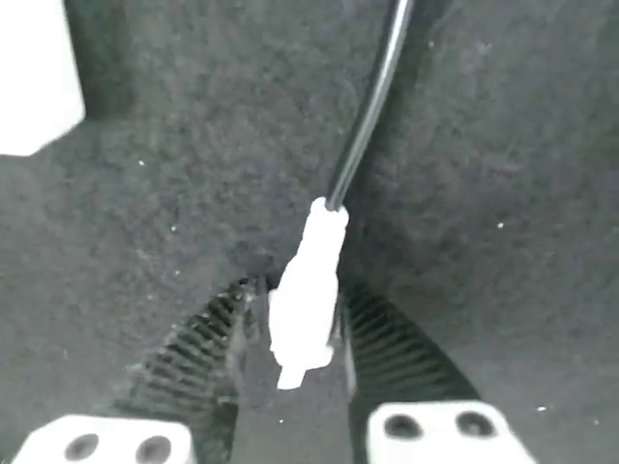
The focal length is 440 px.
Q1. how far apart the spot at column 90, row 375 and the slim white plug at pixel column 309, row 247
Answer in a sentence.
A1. The direct distance between the spot at column 90, row 375 and the slim white plug at pixel column 309, row 247 works out to 9.4 centimeters.

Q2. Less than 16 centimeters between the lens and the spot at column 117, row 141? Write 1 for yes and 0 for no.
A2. 1

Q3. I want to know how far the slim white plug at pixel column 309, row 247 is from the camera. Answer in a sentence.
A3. The distance from the camera to the slim white plug at pixel column 309, row 247 is 10.6 centimeters.

